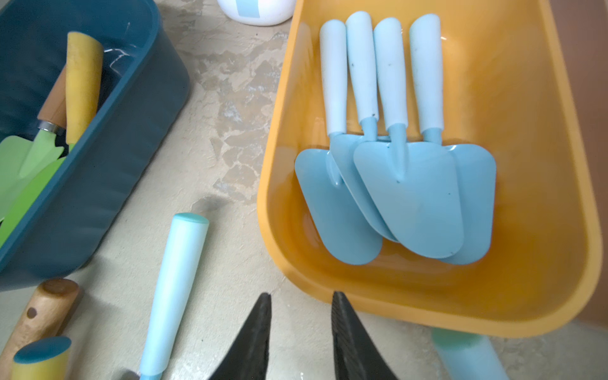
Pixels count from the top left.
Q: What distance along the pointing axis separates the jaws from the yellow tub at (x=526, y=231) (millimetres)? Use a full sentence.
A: The approach-axis offset between the TCP and the yellow tub at (x=526, y=231) is 41 millimetres.
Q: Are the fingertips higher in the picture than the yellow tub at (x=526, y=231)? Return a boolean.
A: False.
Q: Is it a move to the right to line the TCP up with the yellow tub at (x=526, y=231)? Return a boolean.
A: True
